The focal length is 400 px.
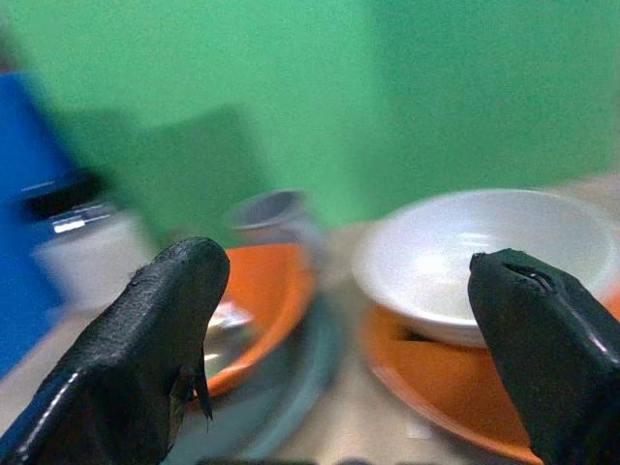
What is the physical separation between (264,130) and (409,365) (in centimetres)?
29.8

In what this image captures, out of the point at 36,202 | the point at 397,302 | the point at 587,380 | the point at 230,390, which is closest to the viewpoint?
the point at 587,380

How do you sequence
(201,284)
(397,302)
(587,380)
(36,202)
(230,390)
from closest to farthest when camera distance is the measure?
(587,380)
(201,284)
(397,302)
(230,390)
(36,202)

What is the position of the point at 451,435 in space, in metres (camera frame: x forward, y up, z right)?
(0.232, -0.118, 0.082)

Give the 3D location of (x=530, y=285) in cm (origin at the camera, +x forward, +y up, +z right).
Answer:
(7.7, -1.0, 4.3)

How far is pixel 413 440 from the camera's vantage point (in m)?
0.238

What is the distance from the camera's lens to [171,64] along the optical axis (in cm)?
42.7

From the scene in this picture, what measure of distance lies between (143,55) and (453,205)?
0.357m

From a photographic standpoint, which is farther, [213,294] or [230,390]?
[230,390]

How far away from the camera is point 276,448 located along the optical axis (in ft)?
0.848

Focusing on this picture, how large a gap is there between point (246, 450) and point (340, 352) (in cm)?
10.3

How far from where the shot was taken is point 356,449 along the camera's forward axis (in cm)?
24.4

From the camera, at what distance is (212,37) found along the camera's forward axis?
1.349 ft

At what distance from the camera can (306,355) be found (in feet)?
0.965

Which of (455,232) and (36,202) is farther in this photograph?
(36,202)

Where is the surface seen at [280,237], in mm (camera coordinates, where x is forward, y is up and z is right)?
(382, -4, -31)

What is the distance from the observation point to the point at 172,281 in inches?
2.87

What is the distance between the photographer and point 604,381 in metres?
0.060

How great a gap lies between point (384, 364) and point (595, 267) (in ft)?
0.474

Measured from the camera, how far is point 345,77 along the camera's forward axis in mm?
414

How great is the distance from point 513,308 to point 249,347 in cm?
26.8

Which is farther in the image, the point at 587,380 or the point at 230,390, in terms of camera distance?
the point at 230,390

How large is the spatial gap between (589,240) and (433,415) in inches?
5.99
